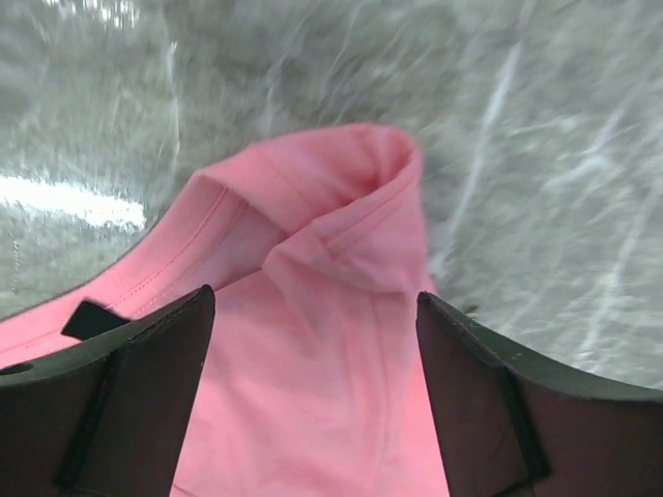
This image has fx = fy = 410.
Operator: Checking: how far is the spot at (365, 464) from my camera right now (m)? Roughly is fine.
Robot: Approx. 0.23 meters.
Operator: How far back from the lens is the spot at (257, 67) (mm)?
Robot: Approx. 140 millimeters.
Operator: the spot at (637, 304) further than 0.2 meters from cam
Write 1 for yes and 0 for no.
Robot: 1
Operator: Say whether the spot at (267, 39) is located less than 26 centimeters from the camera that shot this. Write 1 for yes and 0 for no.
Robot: 1
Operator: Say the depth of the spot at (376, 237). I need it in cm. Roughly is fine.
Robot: Approx. 17 centimeters.
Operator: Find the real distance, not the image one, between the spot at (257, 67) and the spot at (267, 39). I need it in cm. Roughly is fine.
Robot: Approx. 1 centimeter.
